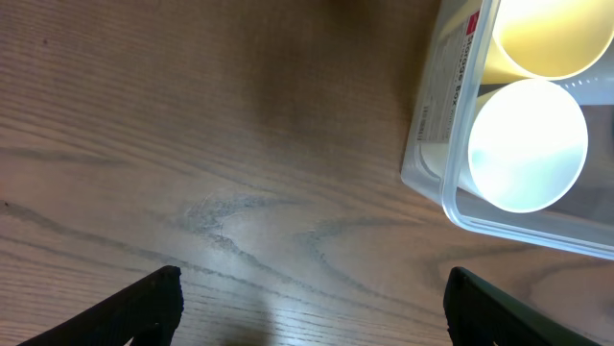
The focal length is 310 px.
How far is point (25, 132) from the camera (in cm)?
23.3
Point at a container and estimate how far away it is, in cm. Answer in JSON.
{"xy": [570, 226], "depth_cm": 29.1}
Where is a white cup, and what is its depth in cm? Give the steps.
Pixel: (523, 161)
Edge pixels: (512, 212), (542, 80)
Apparent span = sqrt((542 - 512)^2 + (212 - 80)^2) = 135 px
Real span: about 7.7 cm
Distance from the camera = focal length * real span / apparent span = 310 * 7.7 / 135 = 17.7 cm
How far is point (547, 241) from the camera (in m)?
0.18
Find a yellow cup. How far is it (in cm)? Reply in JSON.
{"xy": [551, 39], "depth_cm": 19.6}
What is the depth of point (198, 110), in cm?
24.4
